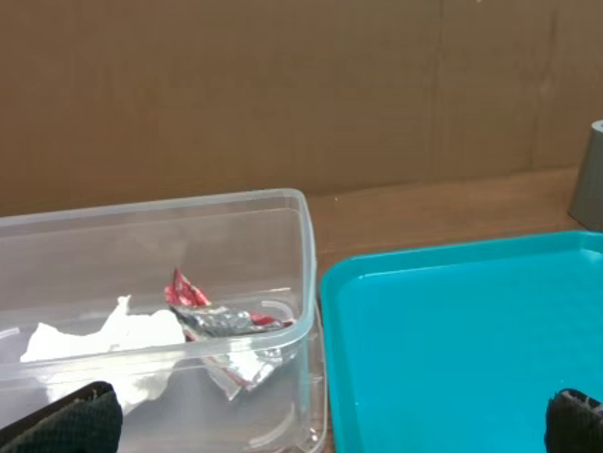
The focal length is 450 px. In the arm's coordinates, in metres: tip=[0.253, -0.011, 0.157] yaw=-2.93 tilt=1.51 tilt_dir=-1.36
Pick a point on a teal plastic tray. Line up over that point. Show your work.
Teal plastic tray: at (477, 325)
Spot straight below the gripper: below the image
Error right in the image ≈ 0.104 m
Error up in the image ≈ 0.217 m
Image right, in the arm's axes = (cos(yaw), sin(yaw)) = (cos(-2.93), sin(-2.93)) = (-0.978, -0.210)
Image up, in the arm's axes = (-sin(yaw), cos(yaw)) = (0.210, -0.978)
Move = error right × image right + error up × image up = 0.104 × (-0.978, -0.210) + 0.217 × (0.210, -0.978) = (-0.056, -0.234) m
New position = tip + move = (0.253, -0.011) + (-0.056, -0.234) = (0.197, -0.245) m
Distance to move = √((-0.056)² + (-0.234)²) = 0.241 m
Lined up to begin with (within 0.02 m)? 0.241 ≥ 0.02, so no
